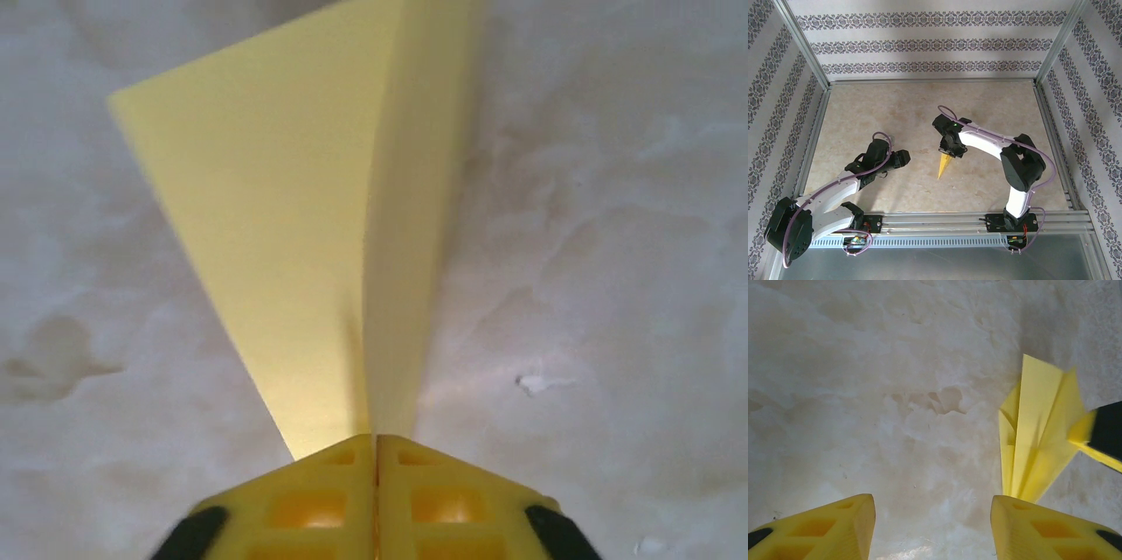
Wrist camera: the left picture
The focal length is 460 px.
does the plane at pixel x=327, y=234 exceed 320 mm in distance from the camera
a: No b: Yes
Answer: a: No
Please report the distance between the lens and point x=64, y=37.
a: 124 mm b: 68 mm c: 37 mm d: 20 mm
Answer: a: 124 mm
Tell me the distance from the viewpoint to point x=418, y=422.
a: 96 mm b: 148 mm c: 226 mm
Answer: b: 148 mm
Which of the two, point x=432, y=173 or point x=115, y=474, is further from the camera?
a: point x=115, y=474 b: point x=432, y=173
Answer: a: point x=115, y=474
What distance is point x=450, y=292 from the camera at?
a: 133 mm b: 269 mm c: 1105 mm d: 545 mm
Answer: a: 133 mm
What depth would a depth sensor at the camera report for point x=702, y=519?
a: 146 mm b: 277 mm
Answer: a: 146 mm
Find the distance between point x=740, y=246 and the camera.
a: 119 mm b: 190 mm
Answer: a: 119 mm
